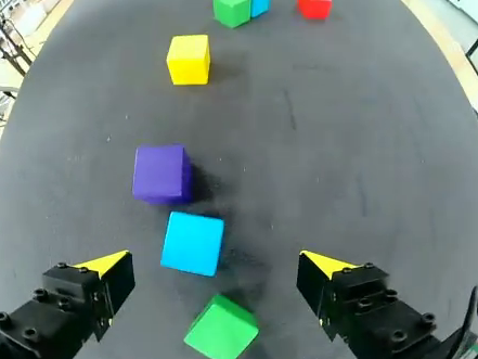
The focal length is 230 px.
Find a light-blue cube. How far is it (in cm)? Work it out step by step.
Position in the image: (193, 243)
Edge pixels: (165, 238), (222, 249)
Apparent span = √((222 - 165)² + (249 - 238)²) = 58 px
Actual span ≈ 3.1 cm
Distance from the camera = focal length × actual span / apparent span = 230 × 3.1 / 58 = 12.3 cm
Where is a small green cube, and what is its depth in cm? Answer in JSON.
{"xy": [222, 329], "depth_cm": 10.1}
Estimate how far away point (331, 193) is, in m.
0.153
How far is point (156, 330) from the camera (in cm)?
12.6
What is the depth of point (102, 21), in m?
0.233
